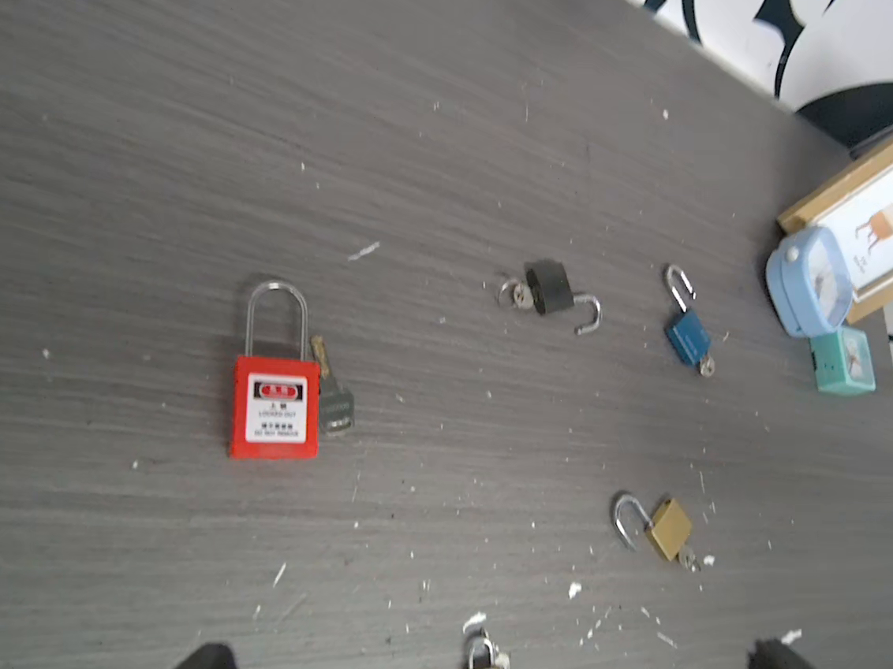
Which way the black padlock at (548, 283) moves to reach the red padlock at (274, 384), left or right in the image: left.
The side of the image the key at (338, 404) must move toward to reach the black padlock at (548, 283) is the right.
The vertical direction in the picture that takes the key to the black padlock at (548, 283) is up.
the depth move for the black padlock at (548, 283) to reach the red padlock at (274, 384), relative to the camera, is closer
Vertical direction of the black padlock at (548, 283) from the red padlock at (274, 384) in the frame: up
